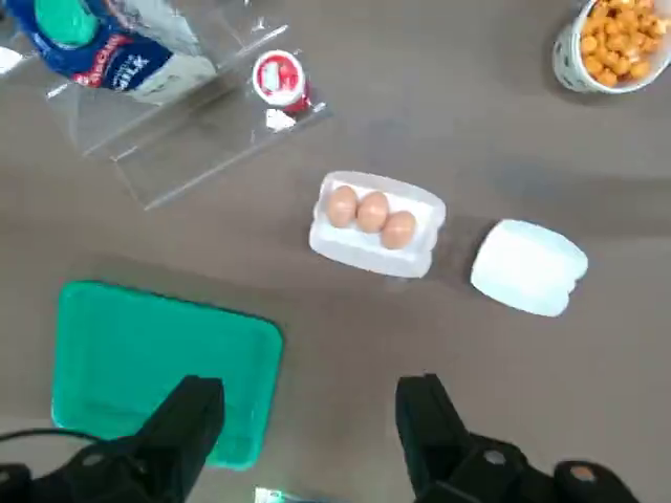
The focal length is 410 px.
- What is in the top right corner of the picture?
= a cup of orange, popcorn-like pieces
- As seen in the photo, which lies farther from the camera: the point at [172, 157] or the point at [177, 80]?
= point at [172, 157]
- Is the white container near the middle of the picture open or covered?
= It is open, with its contents showing.
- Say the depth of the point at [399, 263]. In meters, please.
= 0.566
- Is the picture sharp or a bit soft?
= It is a bit soft, with fine details slightly blurred.
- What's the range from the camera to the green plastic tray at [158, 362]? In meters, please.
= 0.637
